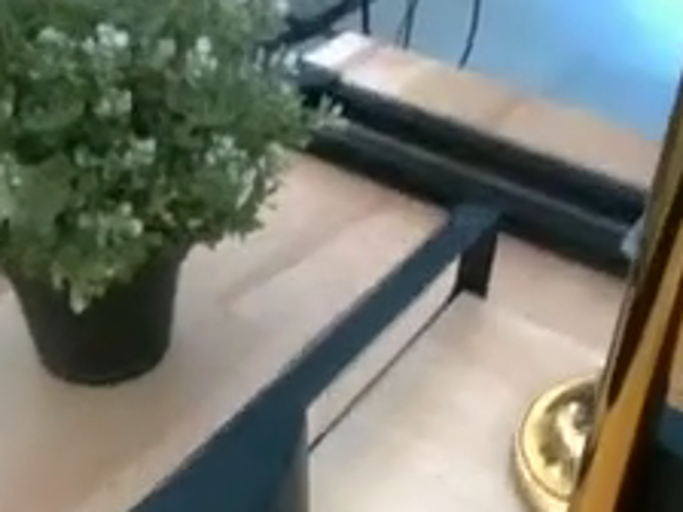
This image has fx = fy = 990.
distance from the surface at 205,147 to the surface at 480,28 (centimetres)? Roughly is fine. Straight line: 248 cm.
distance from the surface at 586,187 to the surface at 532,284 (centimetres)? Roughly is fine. Straight line: 10 cm.
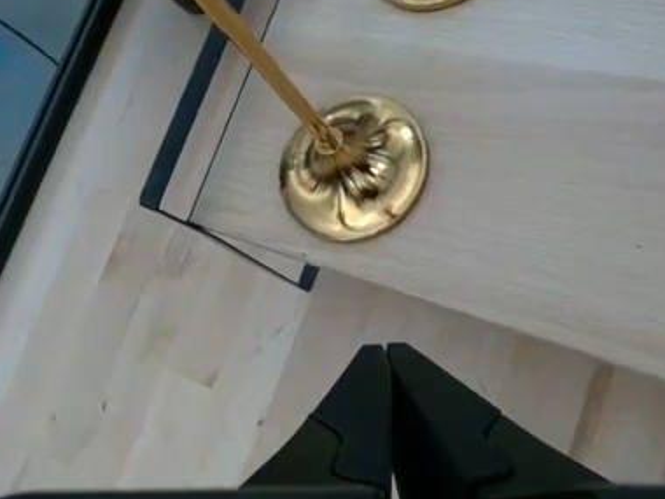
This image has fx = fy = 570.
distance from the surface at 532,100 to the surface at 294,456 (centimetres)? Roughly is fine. Straight line: 21 cm.
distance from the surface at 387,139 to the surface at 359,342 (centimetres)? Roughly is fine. Straight line: 18 cm.
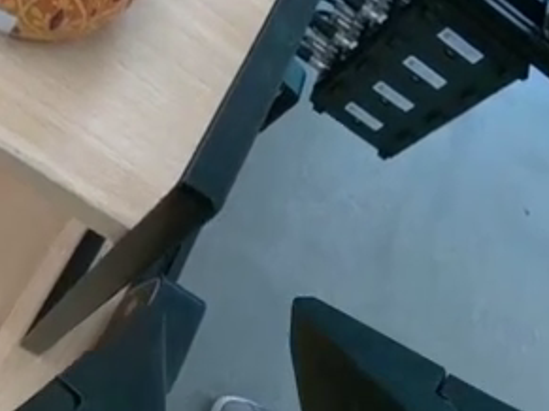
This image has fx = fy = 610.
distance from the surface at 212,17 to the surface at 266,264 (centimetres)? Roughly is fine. Straight line: 125 cm.
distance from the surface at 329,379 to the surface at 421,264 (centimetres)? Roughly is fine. Straight line: 166 cm.
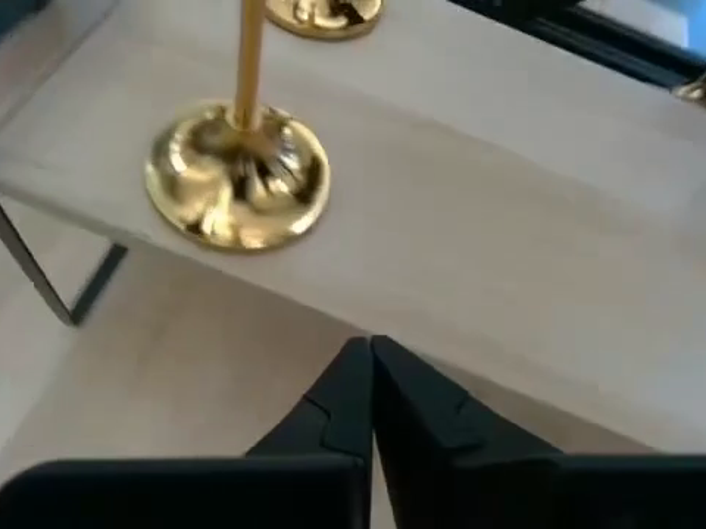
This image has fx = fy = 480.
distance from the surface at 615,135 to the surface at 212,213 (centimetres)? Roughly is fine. Straight line: 20 cm.
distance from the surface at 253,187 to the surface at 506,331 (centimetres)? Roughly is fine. Straight line: 10 cm.
